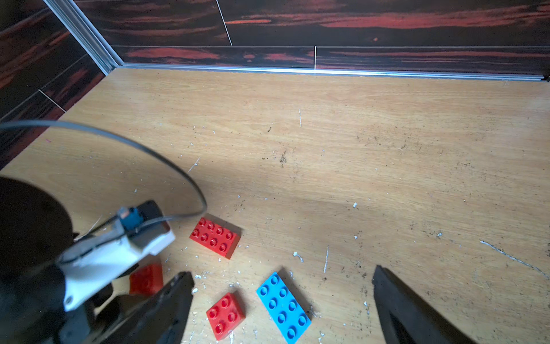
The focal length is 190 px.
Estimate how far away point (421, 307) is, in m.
0.069
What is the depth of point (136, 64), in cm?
62.2
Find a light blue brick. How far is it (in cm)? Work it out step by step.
Position in the image: (282, 306)
Edge pixels: (270, 317), (296, 299)
Size in pixels = sqrt((296 - 270)^2 + (317 - 299)^2) = 32 px
Actual size: about 3.4 cm
Depth = focal length * actual size / size in pixels = 190 * 3.4 / 32 = 20.2 cm
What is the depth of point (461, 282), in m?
0.227
